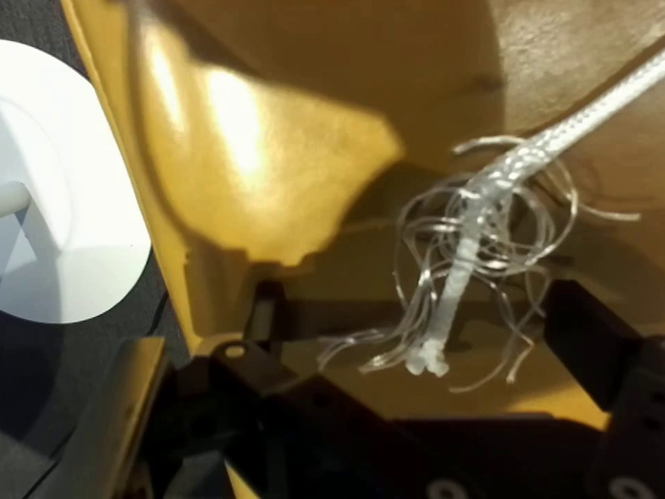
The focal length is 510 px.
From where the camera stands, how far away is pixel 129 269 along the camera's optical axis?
1.035 m

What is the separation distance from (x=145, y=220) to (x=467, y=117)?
0.104 m

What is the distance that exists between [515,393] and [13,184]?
1.098m

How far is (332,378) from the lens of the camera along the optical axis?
0.583 ft

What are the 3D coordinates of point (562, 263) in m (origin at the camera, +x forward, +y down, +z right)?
(0.152, 0.004, 0.068)

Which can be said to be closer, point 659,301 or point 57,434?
point 659,301

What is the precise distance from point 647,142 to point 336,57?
86mm

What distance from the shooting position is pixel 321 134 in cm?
14.8

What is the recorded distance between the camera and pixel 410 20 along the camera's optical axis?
0.134 meters

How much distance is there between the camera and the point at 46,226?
103.3 centimetres

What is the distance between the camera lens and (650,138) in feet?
0.443

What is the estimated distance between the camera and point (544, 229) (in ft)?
0.487

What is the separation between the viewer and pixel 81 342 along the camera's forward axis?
3.741ft

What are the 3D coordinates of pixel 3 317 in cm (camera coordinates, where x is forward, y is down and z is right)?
(115.7, 15.7, -75.4)

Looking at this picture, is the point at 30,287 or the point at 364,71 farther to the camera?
the point at 30,287

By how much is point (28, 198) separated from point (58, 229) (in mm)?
81

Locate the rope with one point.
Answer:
[539,152]

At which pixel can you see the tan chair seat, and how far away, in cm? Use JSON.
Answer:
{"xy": [300, 174], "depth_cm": 15.3}
